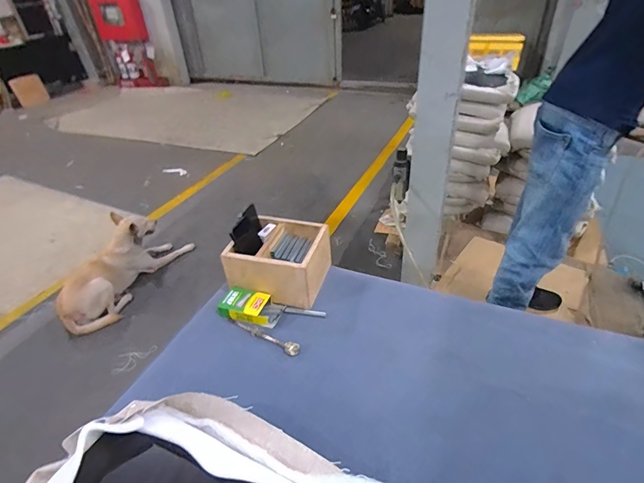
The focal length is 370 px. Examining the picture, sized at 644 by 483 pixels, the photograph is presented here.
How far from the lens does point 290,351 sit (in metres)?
0.81

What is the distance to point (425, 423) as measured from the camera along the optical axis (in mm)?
678

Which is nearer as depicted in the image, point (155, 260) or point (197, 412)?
point (197, 412)

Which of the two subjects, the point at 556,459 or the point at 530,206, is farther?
the point at 530,206

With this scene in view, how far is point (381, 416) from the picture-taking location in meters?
0.69

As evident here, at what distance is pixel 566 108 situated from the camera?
39.63 inches

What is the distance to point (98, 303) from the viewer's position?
2.00 meters

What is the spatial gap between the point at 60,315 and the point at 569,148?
2.36m

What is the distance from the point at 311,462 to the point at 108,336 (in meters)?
1.79

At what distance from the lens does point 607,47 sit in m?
0.91

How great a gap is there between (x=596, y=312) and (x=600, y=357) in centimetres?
89.5

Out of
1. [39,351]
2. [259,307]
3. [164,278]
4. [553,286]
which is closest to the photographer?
[259,307]

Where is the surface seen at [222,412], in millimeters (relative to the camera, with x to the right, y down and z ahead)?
(-174, 299, 654)

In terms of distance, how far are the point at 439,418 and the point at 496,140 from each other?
5.282 ft

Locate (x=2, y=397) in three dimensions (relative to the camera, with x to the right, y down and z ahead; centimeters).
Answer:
(-143.5, 70.0, 167.9)

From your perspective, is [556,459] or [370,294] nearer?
[556,459]

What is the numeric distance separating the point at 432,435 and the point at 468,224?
1705mm

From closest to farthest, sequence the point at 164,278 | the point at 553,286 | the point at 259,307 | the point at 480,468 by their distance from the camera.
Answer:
the point at 480,468 < the point at 259,307 < the point at 553,286 < the point at 164,278

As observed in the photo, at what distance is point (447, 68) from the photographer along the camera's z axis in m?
1.11

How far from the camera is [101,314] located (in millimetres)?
2014

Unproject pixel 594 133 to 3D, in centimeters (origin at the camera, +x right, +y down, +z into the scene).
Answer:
(68.9, -27.4, 94.5)

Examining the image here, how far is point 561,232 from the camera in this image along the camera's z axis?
1079mm

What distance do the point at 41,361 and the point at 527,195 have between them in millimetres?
2238
